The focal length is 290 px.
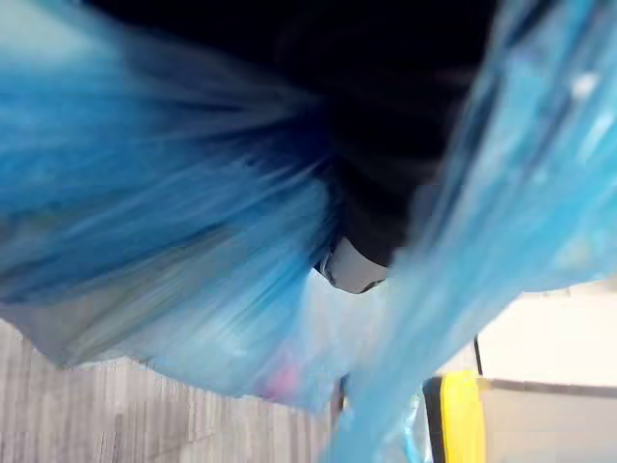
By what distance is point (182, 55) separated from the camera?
0.064 metres

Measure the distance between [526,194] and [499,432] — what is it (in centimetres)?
138.0

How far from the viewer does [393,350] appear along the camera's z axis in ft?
0.302

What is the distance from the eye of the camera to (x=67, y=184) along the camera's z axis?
0.074 meters

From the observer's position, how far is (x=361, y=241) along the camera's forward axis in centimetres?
9.2

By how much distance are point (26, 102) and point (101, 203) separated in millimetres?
26

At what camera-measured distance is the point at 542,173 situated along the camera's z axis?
0.220 ft

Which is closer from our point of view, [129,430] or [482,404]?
[129,430]

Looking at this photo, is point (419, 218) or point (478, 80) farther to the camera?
point (419, 218)

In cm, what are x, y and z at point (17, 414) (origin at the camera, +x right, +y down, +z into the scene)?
(-47.9, 27.9, 46.2)

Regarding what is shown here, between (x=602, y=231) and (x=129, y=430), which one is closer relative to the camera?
(x=602, y=231)

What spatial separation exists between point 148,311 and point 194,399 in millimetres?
745

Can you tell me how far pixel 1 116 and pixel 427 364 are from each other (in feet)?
0.419

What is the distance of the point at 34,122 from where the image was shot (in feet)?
0.215

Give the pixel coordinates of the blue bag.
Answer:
[194,242]

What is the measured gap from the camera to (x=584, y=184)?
0.222 feet

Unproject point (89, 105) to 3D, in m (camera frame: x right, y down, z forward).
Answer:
(-0.053, -0.031, 0.068)

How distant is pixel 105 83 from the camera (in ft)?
0.218
